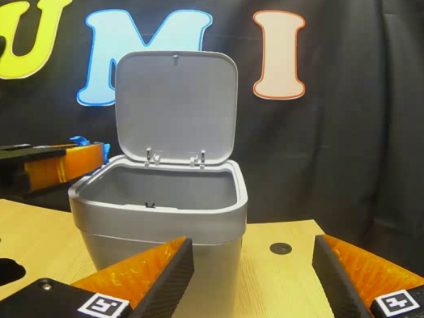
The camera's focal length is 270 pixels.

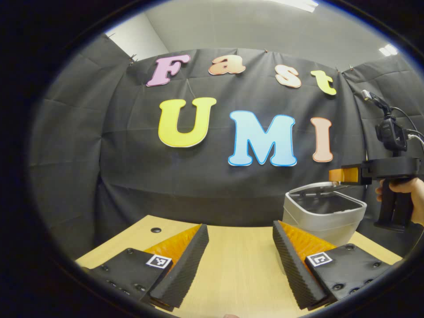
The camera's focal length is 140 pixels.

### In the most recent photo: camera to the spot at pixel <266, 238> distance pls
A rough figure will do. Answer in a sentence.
The camera sees the spot at pixel <266, 238> at a depth of 569 mm.

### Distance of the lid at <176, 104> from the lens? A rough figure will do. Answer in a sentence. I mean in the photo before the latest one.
The image puts the lid at <176, 104> at a depth of 383 mm.

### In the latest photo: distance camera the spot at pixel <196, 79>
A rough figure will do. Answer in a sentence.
The camera is separated from the spot at pixel <196, 79> by 799 mm.

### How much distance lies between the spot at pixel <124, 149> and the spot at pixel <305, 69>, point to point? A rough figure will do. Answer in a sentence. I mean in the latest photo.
The real-world distance between the spot at pixel <124, 149> and the spot at pixel <305, 69> is approximately 1490 mm.

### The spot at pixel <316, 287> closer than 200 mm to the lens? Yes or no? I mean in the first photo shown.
no

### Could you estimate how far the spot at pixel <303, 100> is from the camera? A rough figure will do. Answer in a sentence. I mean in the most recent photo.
The depth of the spot at pixel <303, 100> is 708 mm.

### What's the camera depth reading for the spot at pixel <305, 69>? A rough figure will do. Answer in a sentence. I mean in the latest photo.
The camera sees the spot at pixel <305, 69> at a depth of 716 mm.

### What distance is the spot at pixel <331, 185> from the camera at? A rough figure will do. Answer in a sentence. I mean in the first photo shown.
From where the picture was taken, the spot at pixel <331, 185> is about 718 mm away.

